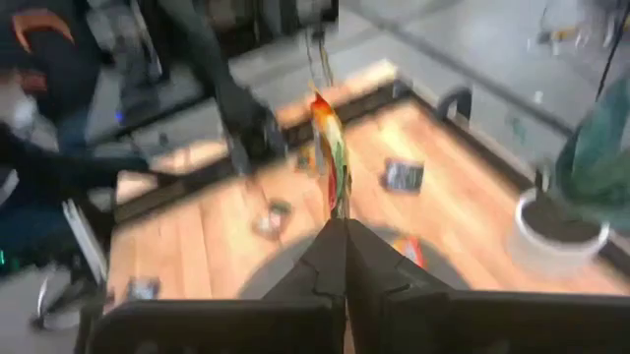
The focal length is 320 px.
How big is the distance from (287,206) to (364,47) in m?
2.457

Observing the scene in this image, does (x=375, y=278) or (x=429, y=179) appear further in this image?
(x=429, y=179)

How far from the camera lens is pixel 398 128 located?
680 millimetres

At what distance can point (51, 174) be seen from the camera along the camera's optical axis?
21.68 inches

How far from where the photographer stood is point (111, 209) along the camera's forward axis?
27.58 inches

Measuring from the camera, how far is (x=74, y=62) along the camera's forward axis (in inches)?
69.67

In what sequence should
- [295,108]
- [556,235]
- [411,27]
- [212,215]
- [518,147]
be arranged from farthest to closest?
[411,27]
[518,147]
[295,108]
[212,215]
[556,235]

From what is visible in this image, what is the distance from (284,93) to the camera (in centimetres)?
247.9

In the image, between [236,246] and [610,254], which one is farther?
[236,246]

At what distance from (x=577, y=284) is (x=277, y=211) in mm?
457

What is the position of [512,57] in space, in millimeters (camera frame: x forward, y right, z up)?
(2132, 1353, 822)

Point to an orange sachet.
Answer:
[329,147]

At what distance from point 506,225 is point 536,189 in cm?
14.0

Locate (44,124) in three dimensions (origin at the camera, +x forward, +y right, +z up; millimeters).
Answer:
(1818, -1540, 316)

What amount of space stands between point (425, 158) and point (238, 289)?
16.11 inches

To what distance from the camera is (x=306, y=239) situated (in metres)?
0.546

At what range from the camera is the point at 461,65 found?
2.215 m

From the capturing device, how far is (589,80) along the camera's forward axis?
5.978 feet
